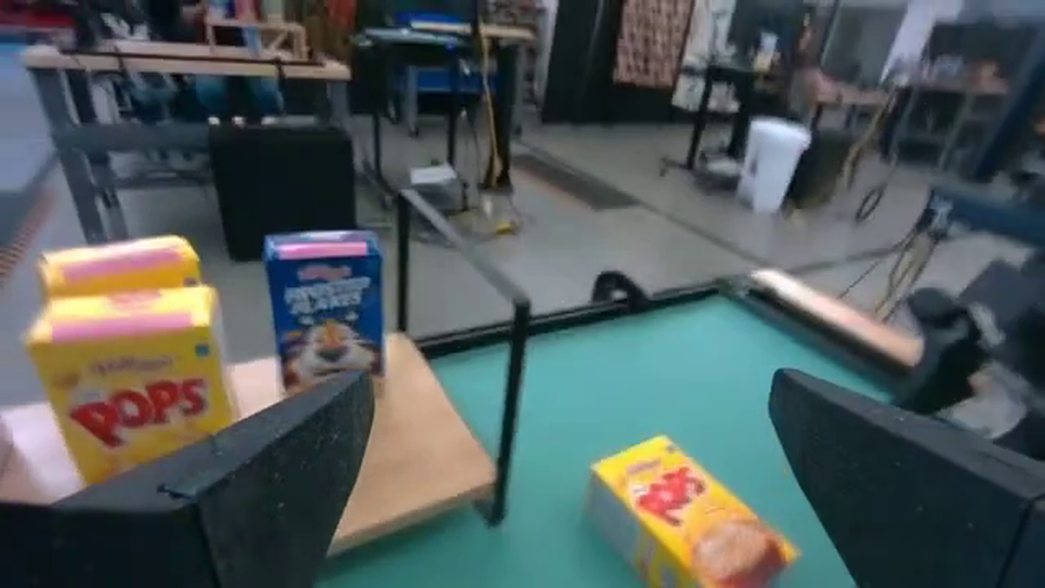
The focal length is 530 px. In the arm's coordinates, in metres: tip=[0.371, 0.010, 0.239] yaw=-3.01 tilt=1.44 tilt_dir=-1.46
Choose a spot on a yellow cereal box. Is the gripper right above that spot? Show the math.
Yellow cereal box: at (683, 530)
Spot straight below the gripper: below the image
Offset right in the image ≈ 0.123 m
Offset up in the image ≈ 0.138 m
Image right, in the arm's axes = (cos(yaw), sin(yaw)) = (cos(-3.01), sin(-3.01)) = (-0.991, -0.131)
Image up, in the arm's axes = (-sin(yaw), cos(yaw)) = (0.131, -0.991)
Move = offset right × image right + offset up × image up = 0.123 × (-0.991, -0.131) + 0.138 × (0.131, -0.991) = (-0.104, -0.153) m
Goal = tip + move = (0.371, 0.010) + (-0.104, -0.153) = (0.267, -0.143) m
Distance to move = √((-0.104)² + (-0.153)²) = 0.185 m
Lined up (within 0.02 m)? 0.185 ≥ 0.02, so no
